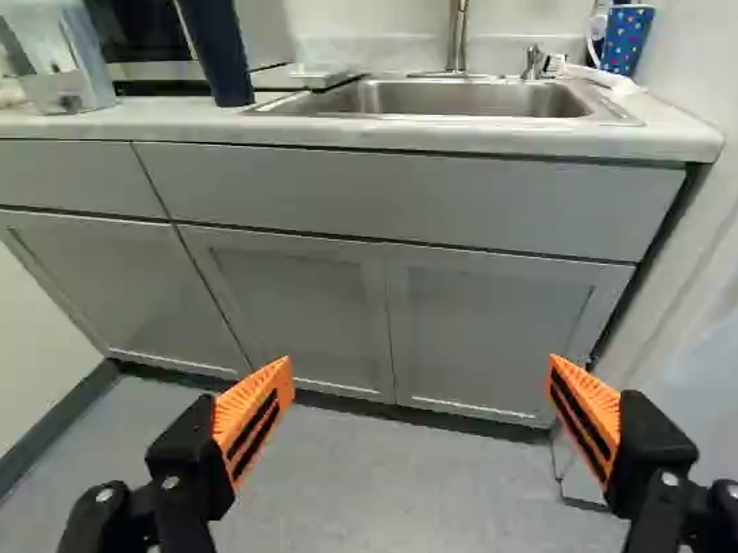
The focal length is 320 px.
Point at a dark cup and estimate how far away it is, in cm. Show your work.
Position in the image: (218, 43)
Opposite edges: (195, 50), (241, 40)
Size in pixels = √((241 − 195)² + (50 − 40)²) = 47 px
True size ≈ 7.7 cm
Depth = focal length × true size / size in pixels = 320 × 7.7 / 47 = 52.4 cm
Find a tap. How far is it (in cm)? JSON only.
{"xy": [460, 10], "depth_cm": 73.5}
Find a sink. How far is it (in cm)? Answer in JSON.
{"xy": [457, 100], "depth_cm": 82.5}
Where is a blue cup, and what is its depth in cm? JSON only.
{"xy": [626, 38], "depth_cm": 66.2}
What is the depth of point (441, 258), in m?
0.598
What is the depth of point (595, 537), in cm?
73.5
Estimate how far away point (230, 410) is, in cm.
13.3
